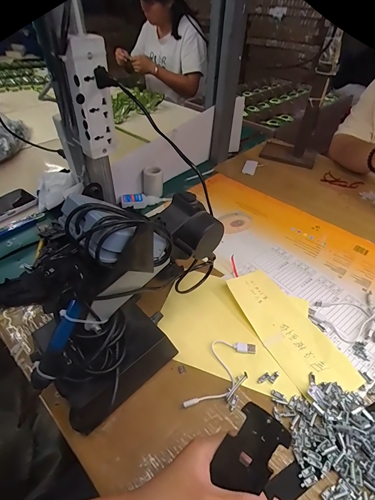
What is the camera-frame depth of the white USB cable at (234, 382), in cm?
37.3
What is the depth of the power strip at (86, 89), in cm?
44.0
